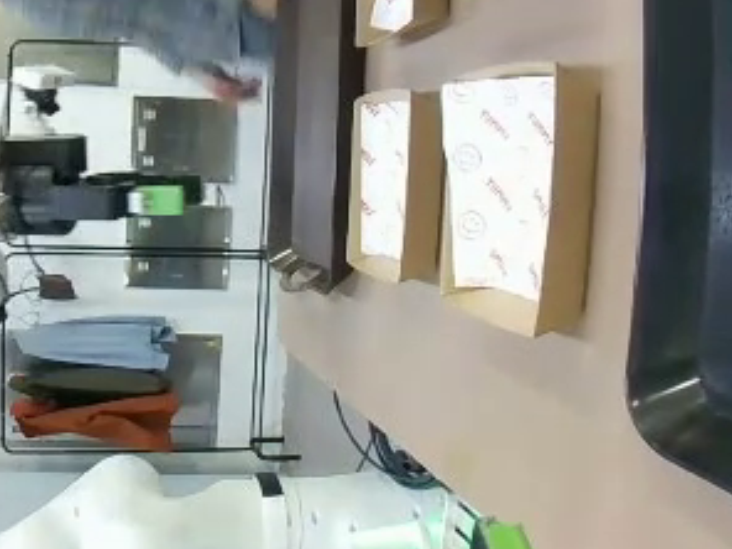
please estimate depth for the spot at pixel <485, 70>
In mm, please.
The spot at pixel <485, 70> lies at roughly 533 millimeters from the camera.
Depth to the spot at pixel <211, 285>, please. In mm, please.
The distance from the camera to the spot at pixel <211, 285> is 4225 millimeters.
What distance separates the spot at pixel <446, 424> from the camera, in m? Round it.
Relative to the camera, the spot at pixel <446, 424> sits at a depth of 0.63 meters.
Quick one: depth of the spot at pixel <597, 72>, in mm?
The distance between the lens and the spot at pixel <597, 72> is 457 millimeters.
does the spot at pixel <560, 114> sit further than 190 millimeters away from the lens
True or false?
true
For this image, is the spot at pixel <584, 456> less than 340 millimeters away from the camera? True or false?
false
